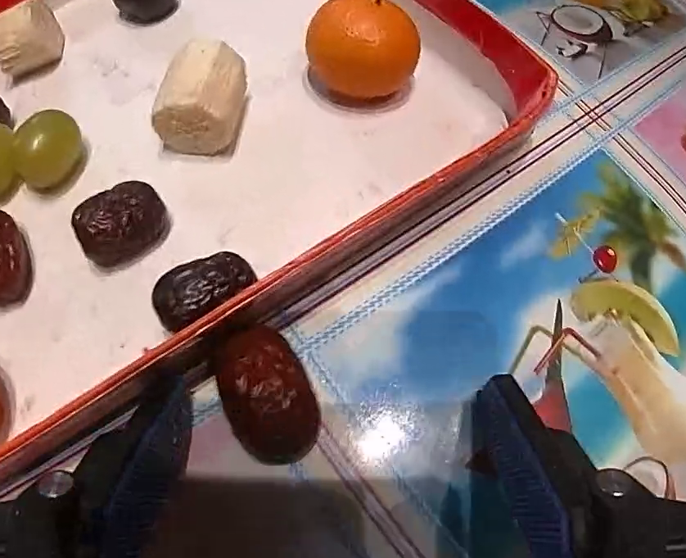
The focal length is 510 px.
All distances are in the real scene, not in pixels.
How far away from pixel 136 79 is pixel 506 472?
17.3cm

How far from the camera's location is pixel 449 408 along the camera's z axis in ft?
0.41

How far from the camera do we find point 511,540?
4.32 inches

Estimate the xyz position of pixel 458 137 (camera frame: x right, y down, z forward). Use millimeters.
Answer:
(38, -46, 157)

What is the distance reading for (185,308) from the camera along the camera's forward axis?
11.7 centimetres

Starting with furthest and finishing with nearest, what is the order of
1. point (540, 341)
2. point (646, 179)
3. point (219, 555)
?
point (646, 179), point (540, 341), point (219, 555)

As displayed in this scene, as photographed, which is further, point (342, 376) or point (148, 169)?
point (148, 169)

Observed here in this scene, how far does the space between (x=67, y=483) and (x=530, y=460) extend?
0.08 m

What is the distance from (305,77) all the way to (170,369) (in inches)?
4.30

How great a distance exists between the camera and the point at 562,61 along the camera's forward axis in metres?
0.18

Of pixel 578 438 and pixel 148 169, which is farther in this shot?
pixel 148 169

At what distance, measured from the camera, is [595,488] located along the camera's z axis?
0.242 feet

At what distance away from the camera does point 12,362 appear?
12.3 centimetres

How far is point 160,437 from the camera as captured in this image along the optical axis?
0.10 metres

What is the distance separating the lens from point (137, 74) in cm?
16.6

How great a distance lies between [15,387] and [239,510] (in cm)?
7.3

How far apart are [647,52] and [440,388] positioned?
187mm

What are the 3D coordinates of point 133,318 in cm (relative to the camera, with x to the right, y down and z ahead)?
(-5.7, 1.1, 13.0)

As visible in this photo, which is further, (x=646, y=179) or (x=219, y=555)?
(x=646, y=179)

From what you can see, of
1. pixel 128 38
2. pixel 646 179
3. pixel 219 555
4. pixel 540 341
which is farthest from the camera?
pixel 128 38

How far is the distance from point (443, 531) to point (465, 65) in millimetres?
146

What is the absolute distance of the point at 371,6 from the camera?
0.14 m

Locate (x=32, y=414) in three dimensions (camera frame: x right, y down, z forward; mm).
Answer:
(-86, 39, 118)
